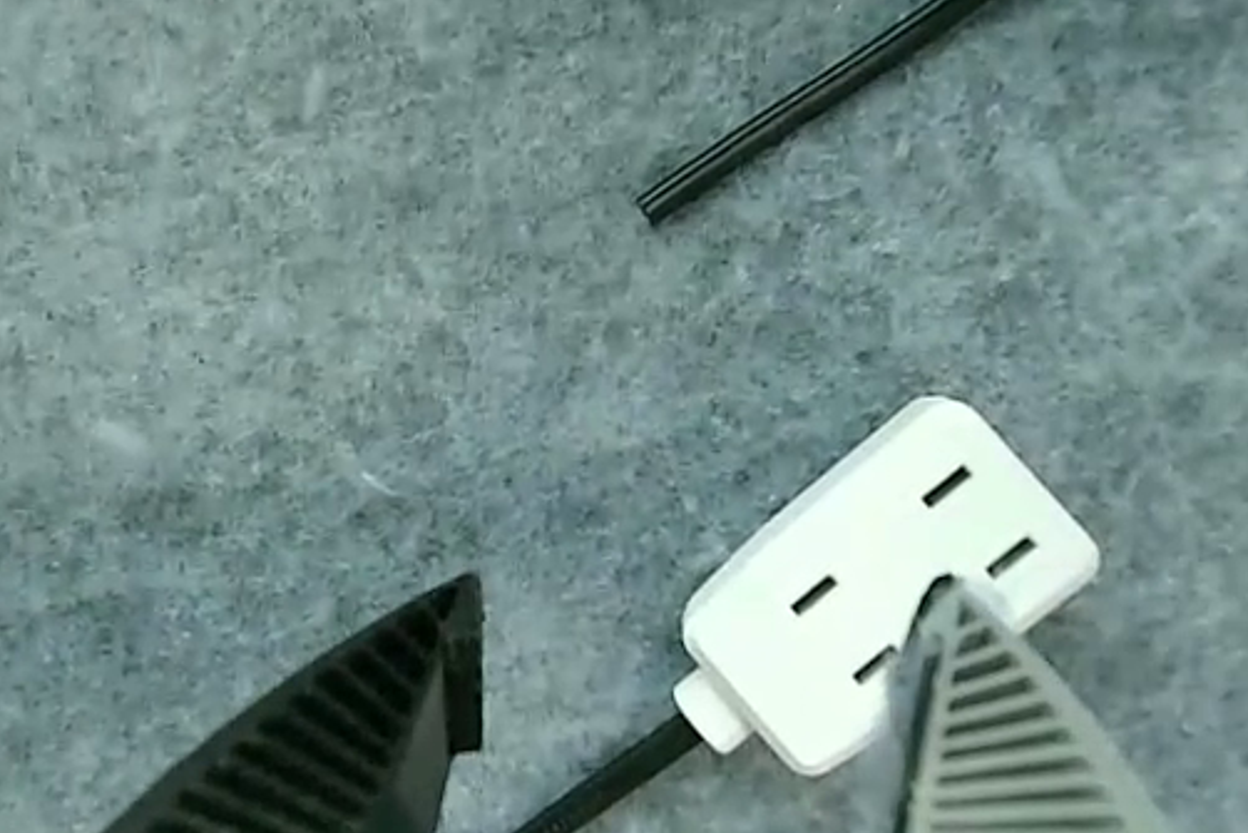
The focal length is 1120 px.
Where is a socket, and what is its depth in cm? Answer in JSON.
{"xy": [868, 578], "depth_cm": 14.2}
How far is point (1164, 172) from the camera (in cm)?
15.7
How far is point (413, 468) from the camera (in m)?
0.169
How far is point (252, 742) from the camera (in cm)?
10.0
